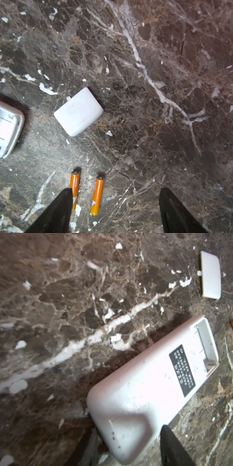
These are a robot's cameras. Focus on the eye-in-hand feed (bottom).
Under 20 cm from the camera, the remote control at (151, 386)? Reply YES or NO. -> YES.
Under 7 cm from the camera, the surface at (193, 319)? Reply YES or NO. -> NO.
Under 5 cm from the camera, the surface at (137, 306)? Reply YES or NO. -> NO.
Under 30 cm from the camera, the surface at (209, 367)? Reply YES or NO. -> YES.
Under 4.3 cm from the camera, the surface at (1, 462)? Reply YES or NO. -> NO.
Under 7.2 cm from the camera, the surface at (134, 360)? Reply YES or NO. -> NO.
